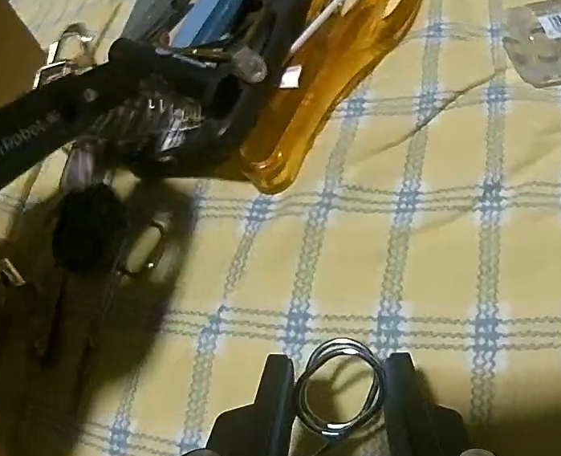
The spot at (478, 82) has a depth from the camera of 18cm.
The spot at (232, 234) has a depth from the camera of 18cm.
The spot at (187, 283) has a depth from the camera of 18cm.
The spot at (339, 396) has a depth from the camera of 14cm.
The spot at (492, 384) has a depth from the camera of 12cm.
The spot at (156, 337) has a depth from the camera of 17cm.
